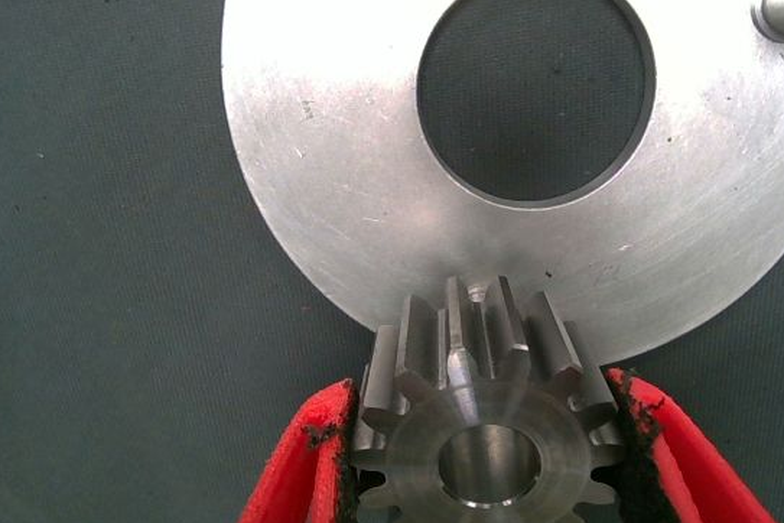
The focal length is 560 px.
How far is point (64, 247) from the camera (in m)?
0.145
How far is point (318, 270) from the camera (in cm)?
13.4
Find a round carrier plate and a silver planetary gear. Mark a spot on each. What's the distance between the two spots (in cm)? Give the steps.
Round carrier plate: at (726, 168), depth ≈ 11.9 cm
Silver planetary gear: at (487, 428), depth ≈ 8.4 cm
Gap in the image plane ≈ 7.2 cm
Depth gap = 11.9 − 8.4 = 3.5 cm
Straight-line distance = √(gap in the image plane² + depth gap²) = √(7.2² + 3.5²) = 8.0 cm
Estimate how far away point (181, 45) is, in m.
0.127
